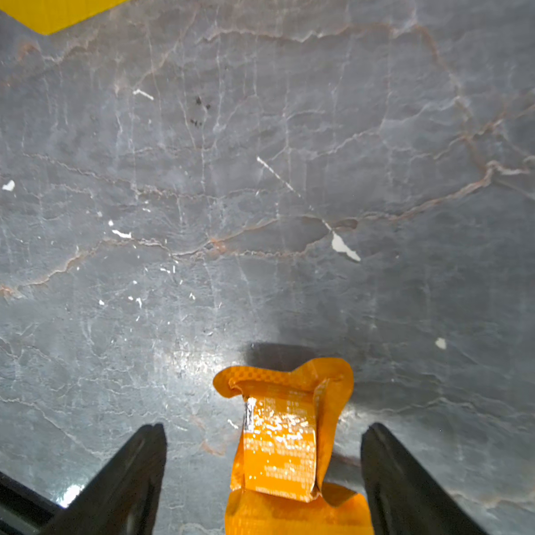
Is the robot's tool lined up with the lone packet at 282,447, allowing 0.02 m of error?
No.
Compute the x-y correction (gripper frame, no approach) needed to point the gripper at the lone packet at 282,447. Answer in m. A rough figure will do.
Right: 0.01 m, then down: 0.04 m.
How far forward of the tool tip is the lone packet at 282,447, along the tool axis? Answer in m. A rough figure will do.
~0.02 m.
